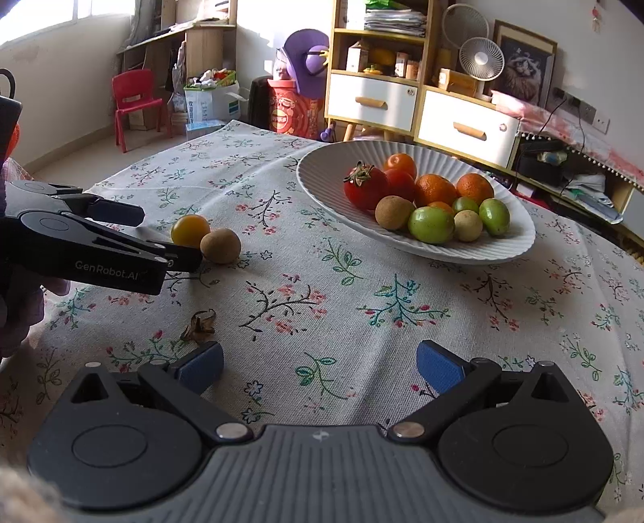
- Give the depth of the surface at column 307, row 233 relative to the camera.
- 8.9 in.
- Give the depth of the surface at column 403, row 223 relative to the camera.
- 8.0 in.
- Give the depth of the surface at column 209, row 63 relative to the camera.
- 53.6 in.
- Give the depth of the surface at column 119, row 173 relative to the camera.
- 12.7 in.
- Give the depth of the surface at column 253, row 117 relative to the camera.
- 49.1 in.
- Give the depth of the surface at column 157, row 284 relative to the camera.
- 5.1 in.
